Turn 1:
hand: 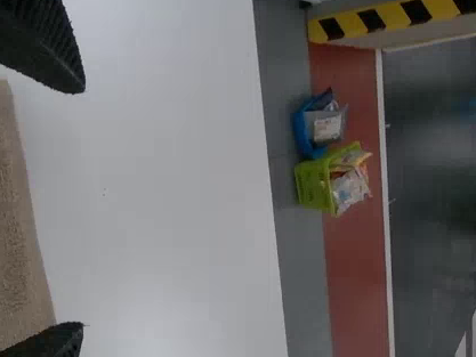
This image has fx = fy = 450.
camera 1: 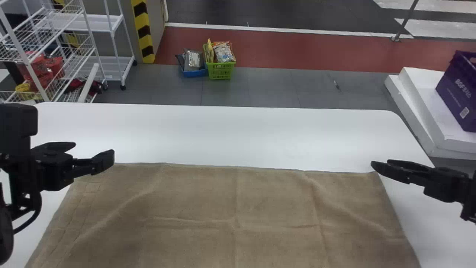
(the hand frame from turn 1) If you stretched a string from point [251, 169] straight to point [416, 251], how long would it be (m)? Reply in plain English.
3.4 m or so.
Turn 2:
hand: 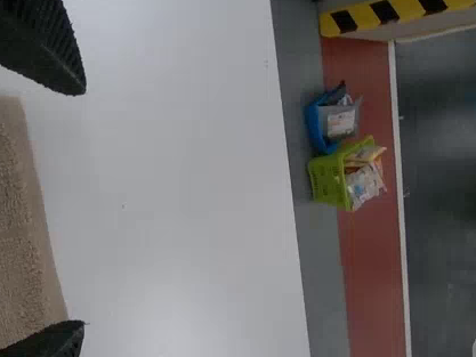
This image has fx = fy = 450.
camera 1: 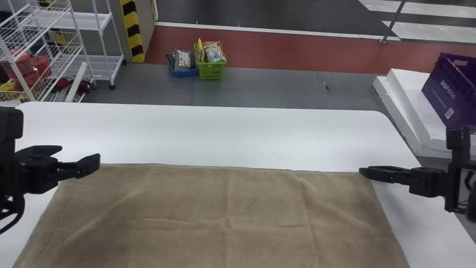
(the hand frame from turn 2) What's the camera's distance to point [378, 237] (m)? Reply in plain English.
About 2.6 m from the camera.
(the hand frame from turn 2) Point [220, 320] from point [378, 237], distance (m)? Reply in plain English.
Straight line: 2.4 m.
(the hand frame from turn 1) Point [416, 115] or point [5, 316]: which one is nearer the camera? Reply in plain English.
Point [5, 316] is closer to the camera.
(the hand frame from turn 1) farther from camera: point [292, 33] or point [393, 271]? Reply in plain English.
Point [393, 271] is further.
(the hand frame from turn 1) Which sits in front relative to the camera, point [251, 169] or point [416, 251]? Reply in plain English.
Going with point [251, 169].
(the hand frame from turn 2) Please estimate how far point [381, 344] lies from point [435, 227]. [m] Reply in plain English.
That's roughly 1.3 m.
